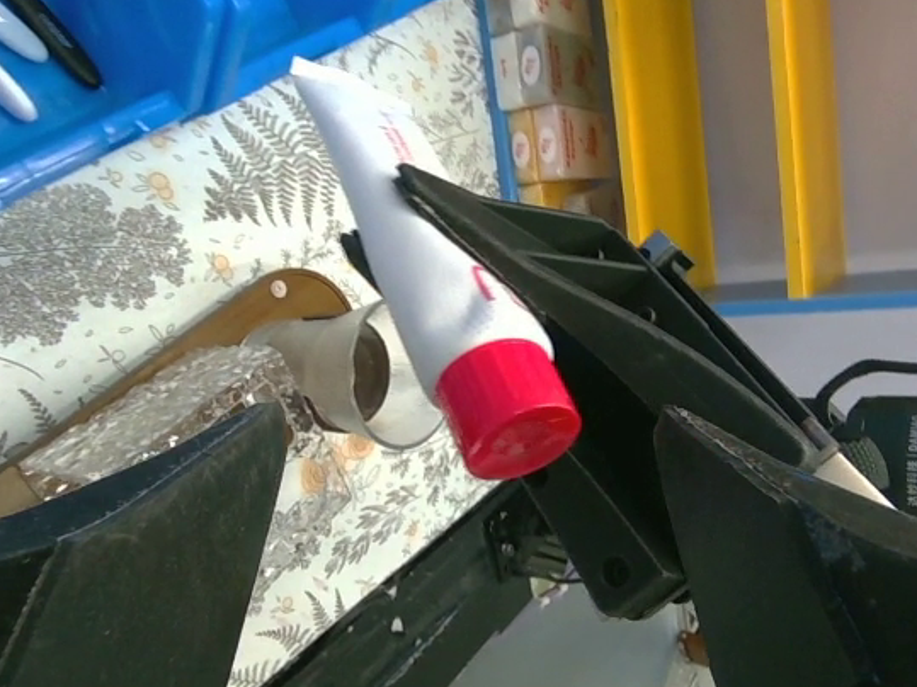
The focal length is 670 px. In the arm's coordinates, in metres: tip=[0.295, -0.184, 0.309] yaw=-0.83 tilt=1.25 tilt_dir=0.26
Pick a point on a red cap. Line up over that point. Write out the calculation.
Red cap: pixel (514, 420)
Where the gripper would land: (470, 418)
Gap right in the picture ≈ -0.008 m, ignoring height (the point only appears right of the landing spot because of the viewpoint)
Gap up in the picture ≈ 0.000 m
Picture right, in the arm's axes = (cos(yaw), sin(yaw)) = (cos(-0.83), sin(-0.83)) = (0.675, -0.738)
Picture up, in the arm's axes = (-sin(yaw), cos(yaw)) = (0.738, 0.675)
Move = gap right · picture right + gap up · picture up = -0.008 · (0.675, -0.738) + 0.000 · (0.738, 0.675) = (-0.005, 0.006) m
Target = tip + move = (0.295, -0.184) + (-0.005, 0.006) = (0.290, -0.178) m
Length of the move = √((-0.005)² + 0.006²) = 0.008 m
Already lined up (within 0.02 m)? 0.008 < 0.02, so yes
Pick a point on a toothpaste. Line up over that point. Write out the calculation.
Toothpaste: pixel (480, 352)
Where the gripper would land: (470, 418)
Gap right in the picture ≈ -0.006 m
Gap up in the picture ≈ 0.014 m
Picture right, in the arm's axes = (cos(yaw), sin(yaw)) = (cos(-0.83), sin(-0.83)) = (0.675, -0.738)
Picture up, in the arm's axes = (-sin(yaw), cos(yaw)) = (0.738, 0.675)
Move = gap right · picture right + gap up · picture up = -0.006 · (0.675, -0.738) + 0.014 · (0.738, 0.675) = (0.006, 0.014) m
Target = tip + move = (0.295, -0.184) + (0.006, 0.014) = (0.301, -0.170) m
Length of the move = √(0.006² + 0.014²) = 0.015 m
Already lined up (within 0.02 m)? 0.015 < 0.02, so yes
